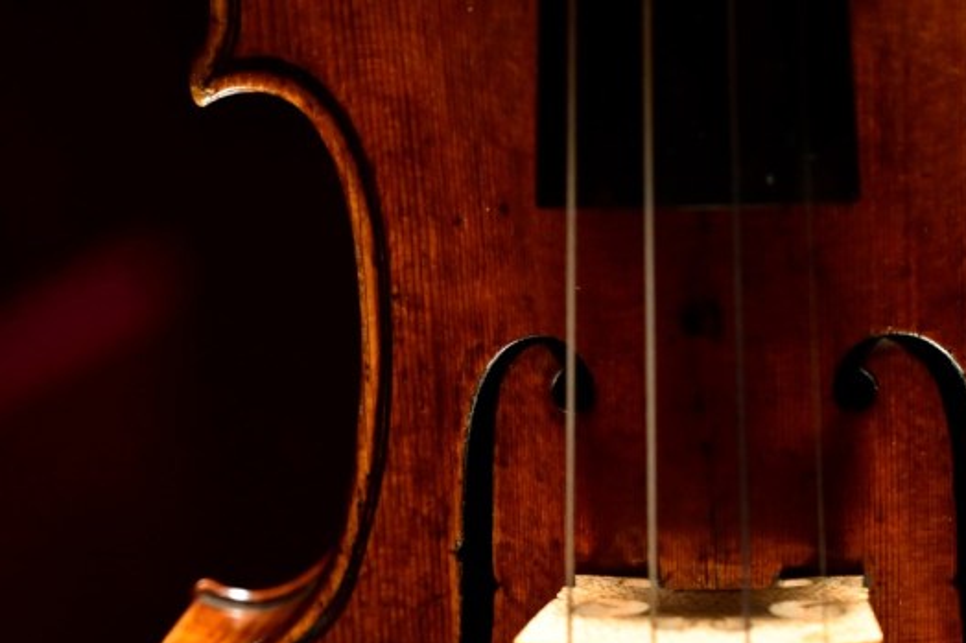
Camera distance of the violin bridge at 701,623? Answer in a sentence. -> The violin bridge at 701,623 is at a depth of 0.238m.
